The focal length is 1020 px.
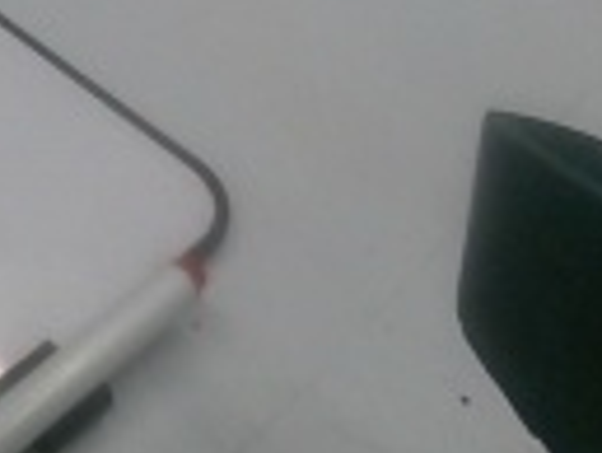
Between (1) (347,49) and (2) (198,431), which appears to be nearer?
(2) (198,431)

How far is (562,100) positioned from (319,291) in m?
0.12

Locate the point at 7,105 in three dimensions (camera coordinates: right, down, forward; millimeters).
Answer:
(-74, -30, 246)

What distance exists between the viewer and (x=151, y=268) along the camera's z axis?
0.22 meters

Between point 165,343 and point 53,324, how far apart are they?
24 mm

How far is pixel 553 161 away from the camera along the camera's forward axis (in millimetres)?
96

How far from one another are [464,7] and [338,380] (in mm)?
160

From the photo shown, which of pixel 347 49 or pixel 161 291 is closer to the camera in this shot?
pixel 161 291

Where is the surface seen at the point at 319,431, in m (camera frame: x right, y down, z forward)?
(0.003, 0.042, 0.215)

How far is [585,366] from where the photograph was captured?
0.09m

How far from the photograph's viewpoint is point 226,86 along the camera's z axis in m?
0.28

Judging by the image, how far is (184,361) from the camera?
8.48 inches

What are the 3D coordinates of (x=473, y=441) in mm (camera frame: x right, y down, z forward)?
(35, 45, 226)

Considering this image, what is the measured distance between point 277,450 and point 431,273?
0.07m

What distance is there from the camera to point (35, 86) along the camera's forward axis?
25.4 cm

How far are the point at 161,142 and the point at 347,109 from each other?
6.0 cm

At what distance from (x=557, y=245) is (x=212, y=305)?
5.51 inches

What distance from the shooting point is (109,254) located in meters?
0.22

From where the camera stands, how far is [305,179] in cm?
26.3

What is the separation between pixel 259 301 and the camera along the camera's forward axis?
0.23 m
